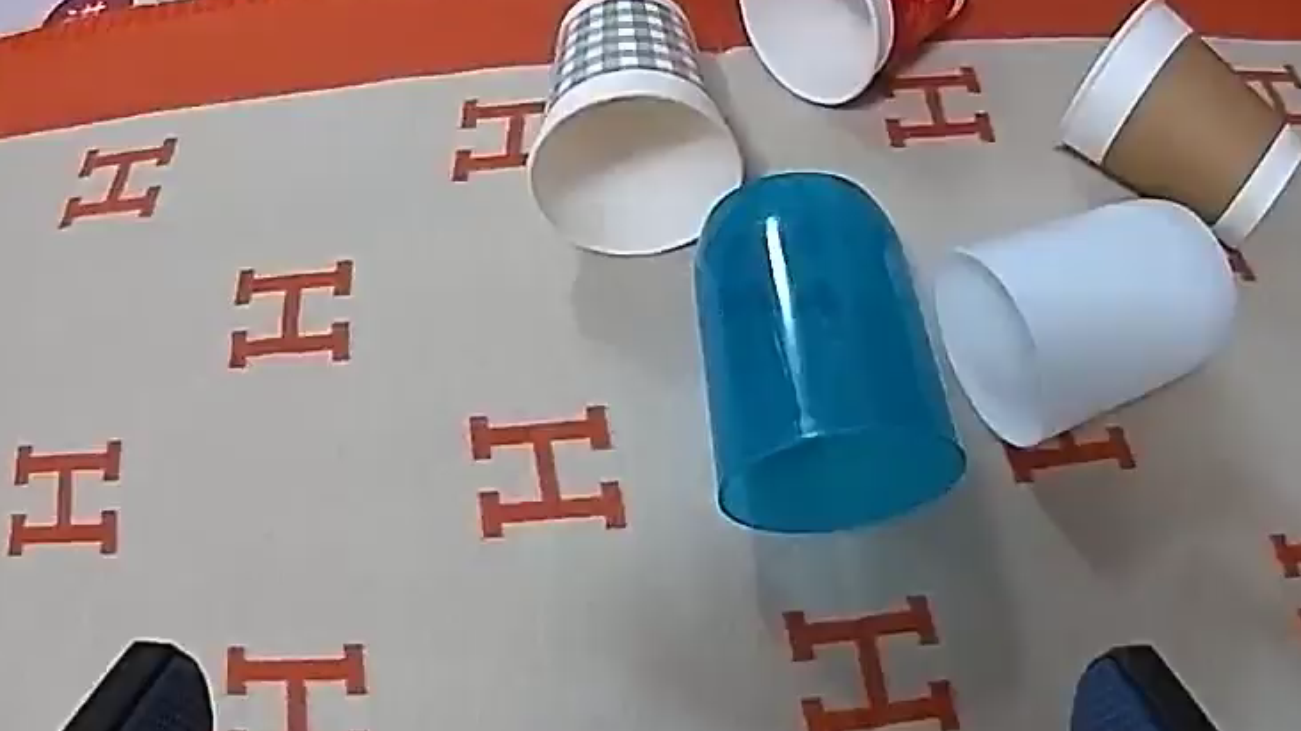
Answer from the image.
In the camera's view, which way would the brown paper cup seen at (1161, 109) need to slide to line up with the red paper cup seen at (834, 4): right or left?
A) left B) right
A
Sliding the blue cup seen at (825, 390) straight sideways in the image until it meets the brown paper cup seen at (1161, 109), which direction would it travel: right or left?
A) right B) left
A
